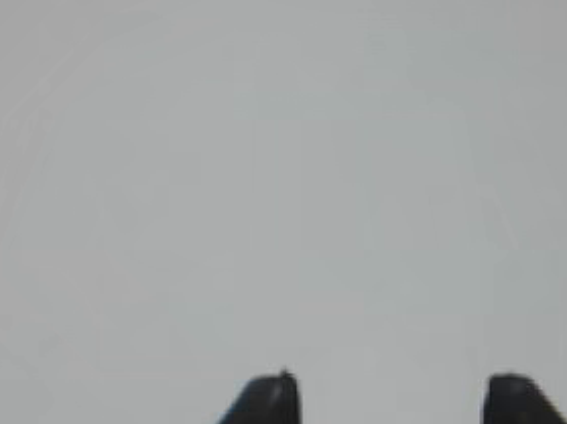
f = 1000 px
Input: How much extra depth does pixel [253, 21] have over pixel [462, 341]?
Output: 12.2 centimeters.
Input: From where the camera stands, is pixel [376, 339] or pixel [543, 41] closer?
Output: Pixel [376, 339].
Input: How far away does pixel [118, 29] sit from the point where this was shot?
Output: 49.4 centimeters.
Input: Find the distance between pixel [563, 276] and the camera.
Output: 37.2 centimeters.
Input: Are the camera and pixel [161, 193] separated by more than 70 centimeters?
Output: No.
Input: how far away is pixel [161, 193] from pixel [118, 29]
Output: 10.9 centimeters.
